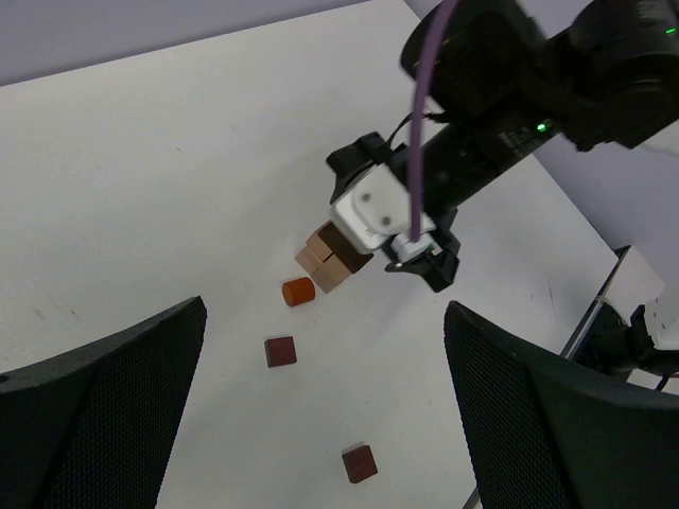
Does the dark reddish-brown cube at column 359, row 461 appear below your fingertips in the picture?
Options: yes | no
yes
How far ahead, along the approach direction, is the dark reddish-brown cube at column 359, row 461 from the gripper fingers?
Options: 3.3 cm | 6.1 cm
3.3 cm
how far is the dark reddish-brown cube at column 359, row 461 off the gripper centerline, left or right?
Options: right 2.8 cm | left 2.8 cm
right 2.8 cm
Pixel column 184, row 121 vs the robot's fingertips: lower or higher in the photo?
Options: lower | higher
higher
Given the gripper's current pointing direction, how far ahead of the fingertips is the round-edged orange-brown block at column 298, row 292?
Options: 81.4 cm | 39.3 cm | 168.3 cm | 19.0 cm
19.0 cm
